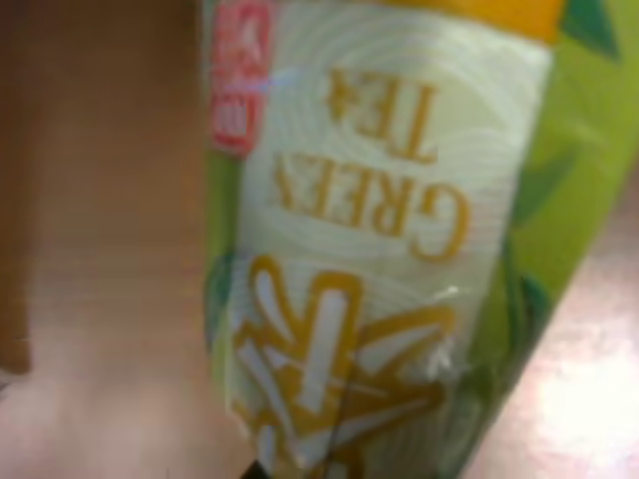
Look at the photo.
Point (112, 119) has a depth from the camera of 25.7 cm.
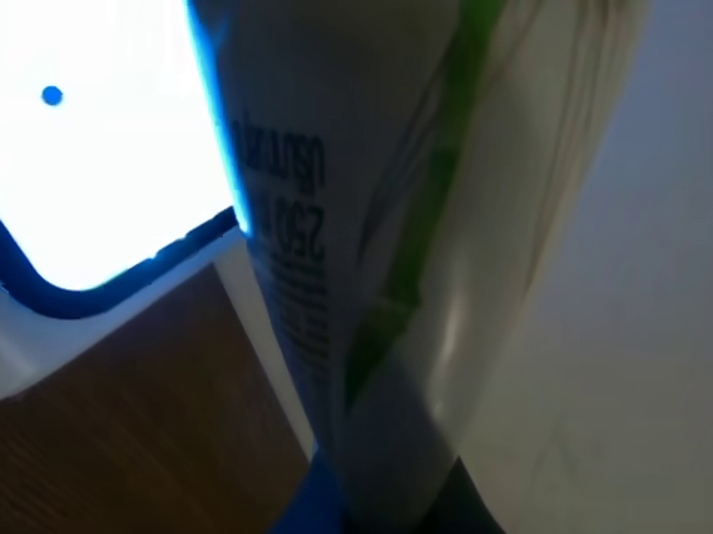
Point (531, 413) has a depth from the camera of 28.5 cm.
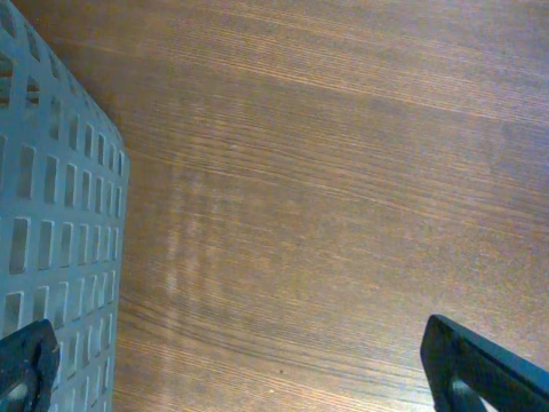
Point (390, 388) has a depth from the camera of 34.5 cm.
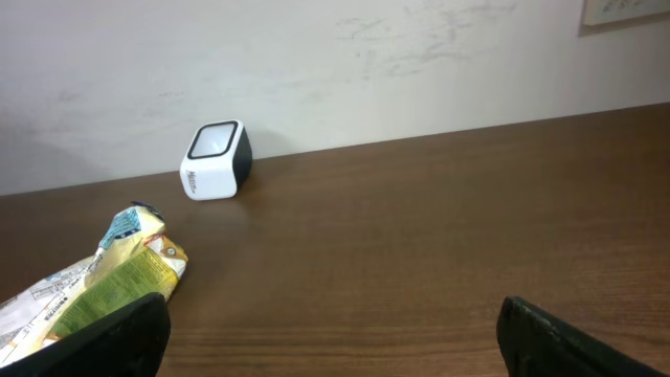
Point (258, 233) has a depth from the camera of 44.1 cm.
